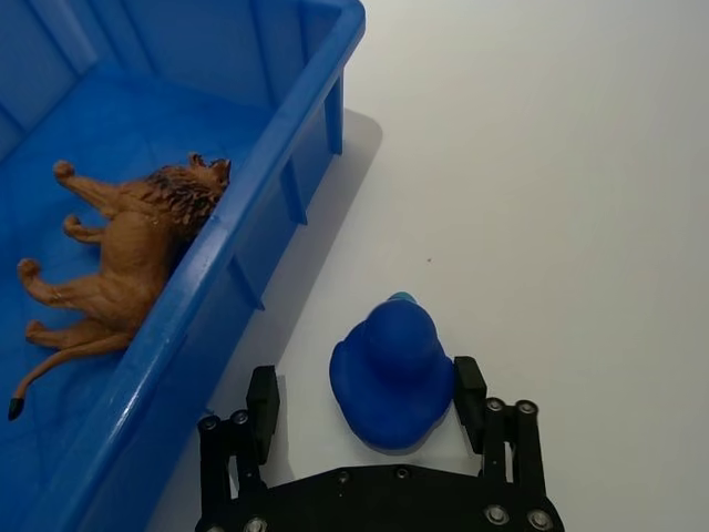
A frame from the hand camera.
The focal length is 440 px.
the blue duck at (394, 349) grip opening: 2 in
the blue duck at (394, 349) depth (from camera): 6 in
